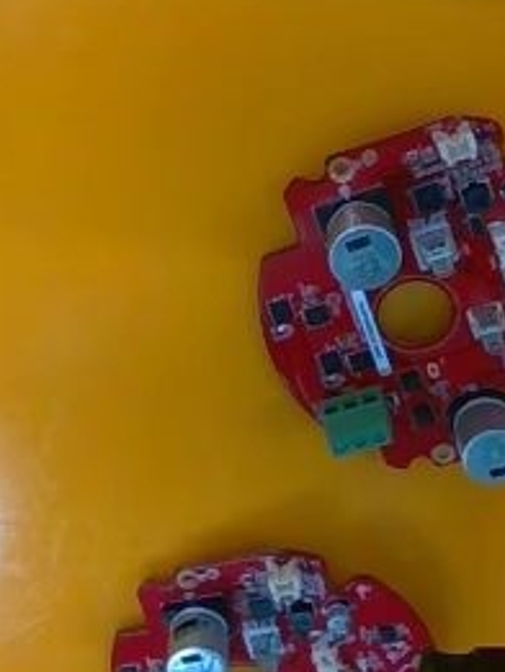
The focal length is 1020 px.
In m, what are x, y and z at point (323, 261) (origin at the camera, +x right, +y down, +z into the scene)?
(0.017, -0.018, 0.243)

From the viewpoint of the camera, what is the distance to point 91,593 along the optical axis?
28.7cm

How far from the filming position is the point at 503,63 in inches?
9.16

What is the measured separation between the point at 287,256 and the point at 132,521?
0.283 feet

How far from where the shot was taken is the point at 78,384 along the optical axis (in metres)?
0.26

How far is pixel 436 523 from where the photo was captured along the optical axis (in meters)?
0.29

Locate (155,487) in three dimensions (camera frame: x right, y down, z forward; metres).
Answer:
(-0.026, 0.039, 0.274)

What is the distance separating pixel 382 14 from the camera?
0.733ft

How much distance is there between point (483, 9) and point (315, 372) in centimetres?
9.7

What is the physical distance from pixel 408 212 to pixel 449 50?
1.52 inches

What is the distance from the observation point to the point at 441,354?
10.13 inches

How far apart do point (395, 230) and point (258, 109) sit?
0.141 ft

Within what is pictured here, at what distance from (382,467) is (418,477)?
11 millimetres

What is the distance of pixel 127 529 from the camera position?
27.9 cm

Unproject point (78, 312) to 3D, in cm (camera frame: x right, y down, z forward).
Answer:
(-4.3, -0.6, 24.8)

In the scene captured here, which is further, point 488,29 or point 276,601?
point 276,601

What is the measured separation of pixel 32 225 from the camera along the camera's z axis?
236 millimetres

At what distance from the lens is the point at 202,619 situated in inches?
11.09

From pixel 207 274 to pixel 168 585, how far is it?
9.0 cm

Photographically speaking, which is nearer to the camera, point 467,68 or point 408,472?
point 467,68
